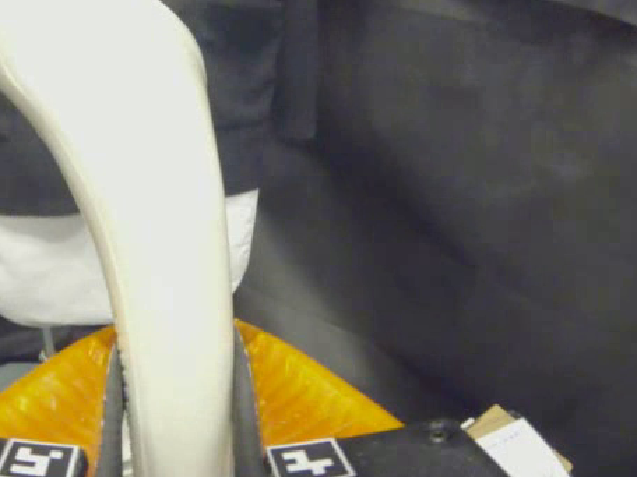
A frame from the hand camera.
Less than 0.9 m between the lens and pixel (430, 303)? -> yes
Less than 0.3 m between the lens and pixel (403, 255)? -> no
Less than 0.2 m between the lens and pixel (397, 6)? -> no
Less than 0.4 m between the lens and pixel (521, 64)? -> yes
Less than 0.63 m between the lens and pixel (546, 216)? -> yes
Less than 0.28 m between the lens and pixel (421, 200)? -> no
